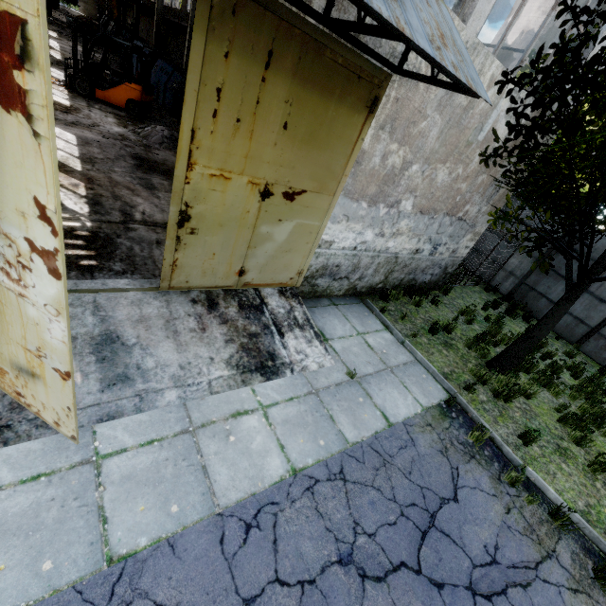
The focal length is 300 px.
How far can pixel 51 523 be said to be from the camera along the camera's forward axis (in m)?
2.70

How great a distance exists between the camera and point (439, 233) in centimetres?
825

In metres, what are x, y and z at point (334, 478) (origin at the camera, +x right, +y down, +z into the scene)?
(0.42, 2.31, 3.98)

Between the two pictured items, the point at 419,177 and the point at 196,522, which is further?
the point at 419,177

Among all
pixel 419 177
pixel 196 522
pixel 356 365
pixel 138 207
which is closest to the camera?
pixel 196 522

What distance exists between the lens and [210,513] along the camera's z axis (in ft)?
10.5

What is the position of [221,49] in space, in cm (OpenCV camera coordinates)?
(-90, -278, 332)

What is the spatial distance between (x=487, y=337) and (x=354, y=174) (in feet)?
20.9

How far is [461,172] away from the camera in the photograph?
6980mm

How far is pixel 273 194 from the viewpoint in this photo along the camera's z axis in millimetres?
4828

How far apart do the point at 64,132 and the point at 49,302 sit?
969 cm

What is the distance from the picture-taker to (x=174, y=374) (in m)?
4.21

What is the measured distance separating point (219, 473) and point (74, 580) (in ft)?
4.60

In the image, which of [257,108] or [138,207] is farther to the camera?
[138,207]

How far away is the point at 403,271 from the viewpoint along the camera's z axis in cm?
862

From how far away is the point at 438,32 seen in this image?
329 cm

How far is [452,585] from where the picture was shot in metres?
3.49

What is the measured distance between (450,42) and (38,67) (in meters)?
4.07

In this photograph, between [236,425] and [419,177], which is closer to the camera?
[236,425]

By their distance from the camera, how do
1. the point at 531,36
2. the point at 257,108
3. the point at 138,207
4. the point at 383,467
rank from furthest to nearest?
the point at 531,36 > the point at 138,207 > the point at 383,467 > the point at 257,108

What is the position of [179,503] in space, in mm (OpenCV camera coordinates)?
(-1287, 2086, 3156)

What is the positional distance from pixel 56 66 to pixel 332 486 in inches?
825

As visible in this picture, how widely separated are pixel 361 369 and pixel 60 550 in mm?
4666
